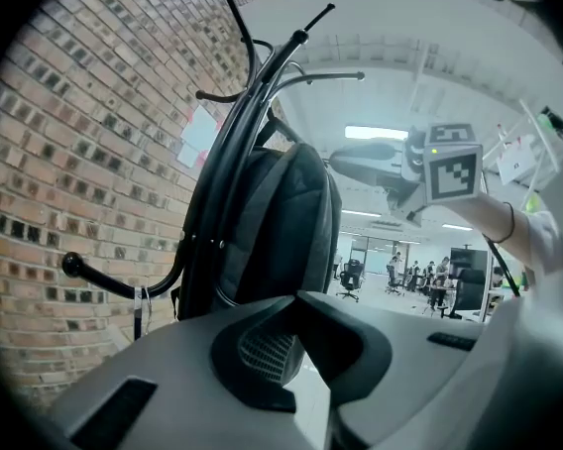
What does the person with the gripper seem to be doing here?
Handling a bag at a coat rack
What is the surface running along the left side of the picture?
It is a brick wall, or a wall with a brick pattern.
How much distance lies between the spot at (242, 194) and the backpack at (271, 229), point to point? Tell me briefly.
Looks like 2.7 inches.
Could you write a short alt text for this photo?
A wide-angle gripper view of a dark backpack on a black coat rack beside a brick wall, with people in a bright office behind.
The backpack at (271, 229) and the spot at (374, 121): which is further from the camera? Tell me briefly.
Farther: the spot at (374, 121)
